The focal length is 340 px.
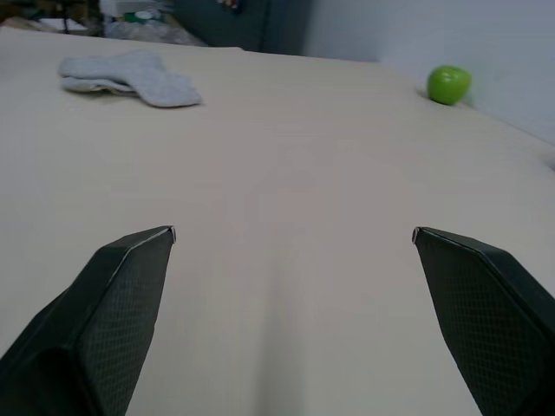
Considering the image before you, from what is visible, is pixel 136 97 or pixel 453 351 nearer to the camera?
pixel 453 351

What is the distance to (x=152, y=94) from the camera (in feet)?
1.25

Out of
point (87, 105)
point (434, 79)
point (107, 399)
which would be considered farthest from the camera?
point (434, 79)

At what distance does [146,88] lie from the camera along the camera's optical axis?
1.267ft

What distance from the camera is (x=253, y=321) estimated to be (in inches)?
6.96

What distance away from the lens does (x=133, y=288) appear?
72 mm

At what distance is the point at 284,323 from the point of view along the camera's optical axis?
7.04 inches

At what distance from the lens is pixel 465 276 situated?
0.08 m

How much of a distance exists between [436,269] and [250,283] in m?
0.12

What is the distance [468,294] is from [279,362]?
11.1 cm

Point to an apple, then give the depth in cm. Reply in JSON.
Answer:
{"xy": [448, 84], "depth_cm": 62.7}

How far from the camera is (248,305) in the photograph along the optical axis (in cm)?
18.4

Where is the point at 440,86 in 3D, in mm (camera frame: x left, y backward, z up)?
(-305, -634, 224)

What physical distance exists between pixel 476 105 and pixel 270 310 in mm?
670

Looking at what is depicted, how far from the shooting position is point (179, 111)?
0.39m

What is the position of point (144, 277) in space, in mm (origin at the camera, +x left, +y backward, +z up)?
(31, -79, -17)

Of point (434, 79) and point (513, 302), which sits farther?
point (434, 79)
